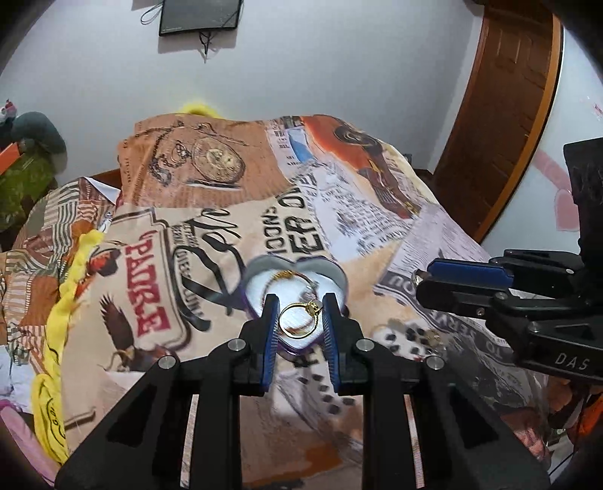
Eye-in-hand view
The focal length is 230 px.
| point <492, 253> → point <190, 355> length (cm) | 145 |
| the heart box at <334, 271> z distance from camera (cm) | 23 |
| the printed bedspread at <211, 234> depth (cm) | 28 |
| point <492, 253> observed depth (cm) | 99 |
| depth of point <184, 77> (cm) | 86 |
